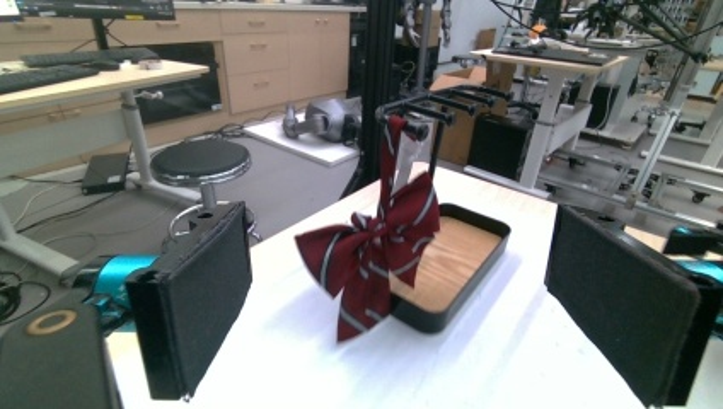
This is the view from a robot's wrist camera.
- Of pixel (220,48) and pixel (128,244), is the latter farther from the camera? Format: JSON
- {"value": false}
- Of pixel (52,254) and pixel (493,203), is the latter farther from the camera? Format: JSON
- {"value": false}
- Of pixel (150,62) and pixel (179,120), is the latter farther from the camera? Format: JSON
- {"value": true}
